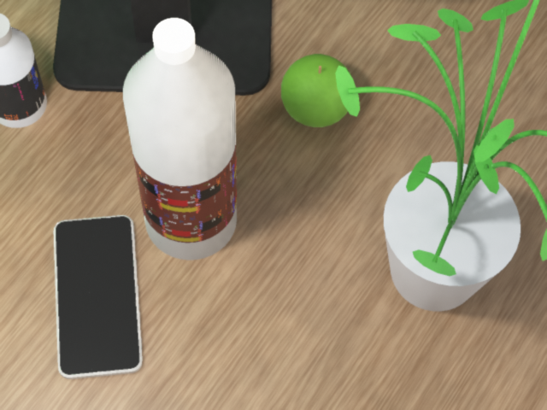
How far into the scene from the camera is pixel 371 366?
108.8 centimetres

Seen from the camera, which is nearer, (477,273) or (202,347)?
(477,273)

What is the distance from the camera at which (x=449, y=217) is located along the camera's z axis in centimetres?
102.4

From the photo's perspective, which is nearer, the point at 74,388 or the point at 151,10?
the point at 74,388

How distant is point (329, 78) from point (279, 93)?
0.083 meters

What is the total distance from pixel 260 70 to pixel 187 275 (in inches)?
9.08

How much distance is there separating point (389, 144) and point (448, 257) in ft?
0.660

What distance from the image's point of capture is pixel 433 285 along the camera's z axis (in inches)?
40.17

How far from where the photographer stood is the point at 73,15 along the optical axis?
4.052ft

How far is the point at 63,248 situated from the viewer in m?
1.123

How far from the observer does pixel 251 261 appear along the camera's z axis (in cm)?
113.0

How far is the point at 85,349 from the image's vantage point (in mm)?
1080

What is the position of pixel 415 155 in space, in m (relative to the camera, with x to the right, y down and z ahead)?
(0.141, -0.049, 1.183)

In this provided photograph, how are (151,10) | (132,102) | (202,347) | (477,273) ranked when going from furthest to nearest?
(151,10)
(202,347)
(477,273)
(132,102)

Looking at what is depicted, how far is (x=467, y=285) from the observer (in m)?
1.012

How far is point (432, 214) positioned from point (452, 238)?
0.028 m

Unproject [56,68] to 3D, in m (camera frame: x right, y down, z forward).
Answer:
(-0.218, -0.137, 1.207)
